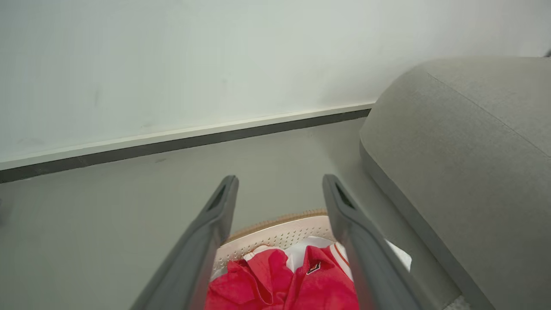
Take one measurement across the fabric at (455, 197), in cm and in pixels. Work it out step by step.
True span ≈ 45.9 cm
Edge pixels: (455, 59), (455, 281)
Apparent span = 281 - 59 = 222 px
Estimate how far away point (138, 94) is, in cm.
47.2
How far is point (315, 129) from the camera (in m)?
0.762
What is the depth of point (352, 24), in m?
0.539
